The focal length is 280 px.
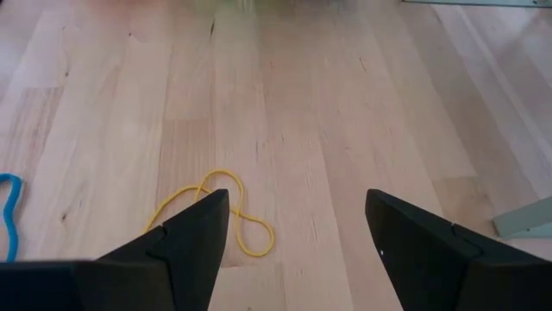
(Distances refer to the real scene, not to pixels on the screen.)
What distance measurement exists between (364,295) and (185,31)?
30.9 centimetres

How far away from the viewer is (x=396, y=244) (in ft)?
0.278

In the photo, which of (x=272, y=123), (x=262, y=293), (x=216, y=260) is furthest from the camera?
(x=272, y=123)

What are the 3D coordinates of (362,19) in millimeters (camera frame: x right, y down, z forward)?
(110, -167, 348)

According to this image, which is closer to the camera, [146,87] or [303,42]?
[146,87]

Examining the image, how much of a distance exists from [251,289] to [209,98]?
17.3 centimetres

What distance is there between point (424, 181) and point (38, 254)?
30.6cm

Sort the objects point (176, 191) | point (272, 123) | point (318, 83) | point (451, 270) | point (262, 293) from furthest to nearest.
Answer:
point (318, 83), point (272, 123), point (176, 191), point (262, 293), point (451, 270)

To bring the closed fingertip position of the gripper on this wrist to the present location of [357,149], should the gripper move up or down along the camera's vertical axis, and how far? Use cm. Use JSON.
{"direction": "up", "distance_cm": 2.3}

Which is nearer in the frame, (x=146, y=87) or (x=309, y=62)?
(x=146, y=87)

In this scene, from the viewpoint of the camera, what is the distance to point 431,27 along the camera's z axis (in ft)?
1.155

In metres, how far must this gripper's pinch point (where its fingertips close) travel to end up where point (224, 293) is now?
0.122

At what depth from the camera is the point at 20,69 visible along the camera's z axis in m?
0.268

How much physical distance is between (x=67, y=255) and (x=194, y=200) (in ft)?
0.304

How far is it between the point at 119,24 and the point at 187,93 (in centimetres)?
12.8

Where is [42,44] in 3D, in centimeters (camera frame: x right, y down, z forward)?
(-23.9, -11.2, 28.6)

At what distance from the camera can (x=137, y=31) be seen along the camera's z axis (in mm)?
306

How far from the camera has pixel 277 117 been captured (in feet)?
0.874

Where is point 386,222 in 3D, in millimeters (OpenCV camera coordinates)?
(36, 22, 90)

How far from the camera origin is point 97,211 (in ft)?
0.692

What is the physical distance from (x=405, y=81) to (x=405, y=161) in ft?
0.332

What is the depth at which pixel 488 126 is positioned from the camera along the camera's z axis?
0.928 ft

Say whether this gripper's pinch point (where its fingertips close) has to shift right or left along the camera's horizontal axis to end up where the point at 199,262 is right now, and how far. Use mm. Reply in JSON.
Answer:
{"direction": "left", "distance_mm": 31}

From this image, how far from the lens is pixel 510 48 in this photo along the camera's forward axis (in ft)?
1.129

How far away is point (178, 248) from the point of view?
0.206 ft

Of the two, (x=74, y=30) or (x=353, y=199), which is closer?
(x=353, y=199)

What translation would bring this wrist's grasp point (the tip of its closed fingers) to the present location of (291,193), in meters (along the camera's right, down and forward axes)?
(0.003, 0.014, 0.122)
